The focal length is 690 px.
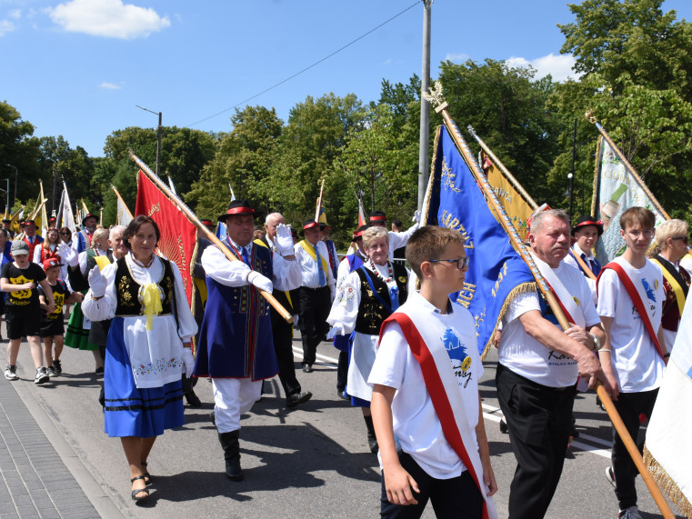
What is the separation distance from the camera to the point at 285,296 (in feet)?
29.1

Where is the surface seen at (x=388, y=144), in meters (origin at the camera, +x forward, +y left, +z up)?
(31.25, -1.94, 5.18)

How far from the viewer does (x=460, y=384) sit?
9.08 feet

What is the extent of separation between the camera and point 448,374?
2.72 metres

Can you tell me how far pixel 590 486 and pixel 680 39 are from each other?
32409 mm

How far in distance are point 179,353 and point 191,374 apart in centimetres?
39

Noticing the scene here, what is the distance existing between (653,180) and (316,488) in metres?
30.2

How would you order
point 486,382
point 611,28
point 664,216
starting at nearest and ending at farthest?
point 664,216, point 486,382, point 611,28

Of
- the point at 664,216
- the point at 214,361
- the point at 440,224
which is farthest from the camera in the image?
the point at 664,216

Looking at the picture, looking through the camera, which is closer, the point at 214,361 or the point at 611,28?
the point at 214,361

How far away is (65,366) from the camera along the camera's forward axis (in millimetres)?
9843

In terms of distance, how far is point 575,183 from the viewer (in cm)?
3798

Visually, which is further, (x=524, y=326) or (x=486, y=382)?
(x=486, y=382)

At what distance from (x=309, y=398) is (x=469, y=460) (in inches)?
204

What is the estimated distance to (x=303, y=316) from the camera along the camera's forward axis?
33.2ft

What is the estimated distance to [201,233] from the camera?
5902 mm

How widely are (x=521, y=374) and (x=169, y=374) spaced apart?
2.64 m

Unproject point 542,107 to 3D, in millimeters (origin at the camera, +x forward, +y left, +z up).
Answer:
(45597, -13068, 10094)

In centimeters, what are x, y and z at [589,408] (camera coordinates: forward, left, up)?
(762, -274, -168)

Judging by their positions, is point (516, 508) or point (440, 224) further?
point (440, 224)

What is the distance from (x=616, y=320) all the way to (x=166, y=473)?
141 inches

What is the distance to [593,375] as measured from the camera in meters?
3.09

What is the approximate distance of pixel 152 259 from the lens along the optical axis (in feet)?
16.9
